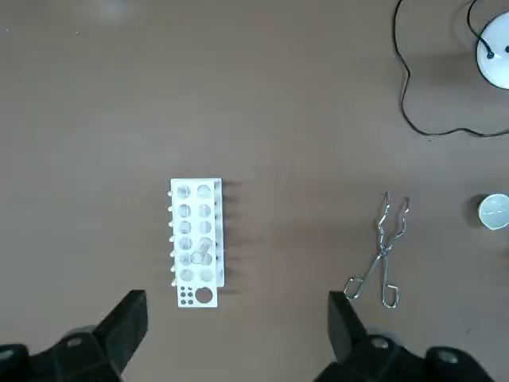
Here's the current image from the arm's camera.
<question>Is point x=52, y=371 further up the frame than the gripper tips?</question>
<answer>No.</answer>
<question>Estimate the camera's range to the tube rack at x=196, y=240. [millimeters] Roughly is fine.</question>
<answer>527 millimetres.</answer>
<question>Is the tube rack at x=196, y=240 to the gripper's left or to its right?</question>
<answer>Left.</answer>
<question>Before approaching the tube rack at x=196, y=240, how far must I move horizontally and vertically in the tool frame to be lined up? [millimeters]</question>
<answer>Left by 99 millimetres; down by 73 millimetres.</answer>
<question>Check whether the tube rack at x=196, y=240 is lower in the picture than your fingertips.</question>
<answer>No.</answer>
